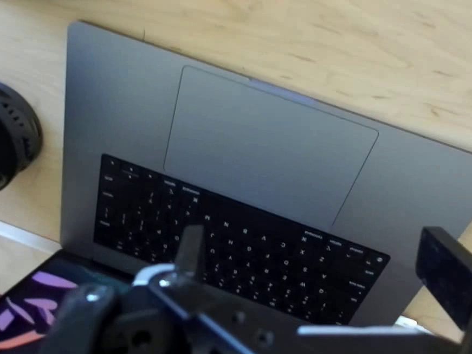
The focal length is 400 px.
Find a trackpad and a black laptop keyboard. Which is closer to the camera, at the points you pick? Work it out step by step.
Trackpad: at (266, 150), depth ≈ 33.2 cm
Black laptop keyboard: at (281, 263), depth ≈ 38.9 cm
Depths: 33.2 < 38.9
Answer: trackpad
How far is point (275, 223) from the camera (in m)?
0.366
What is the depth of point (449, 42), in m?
0.270
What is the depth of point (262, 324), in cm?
8.9
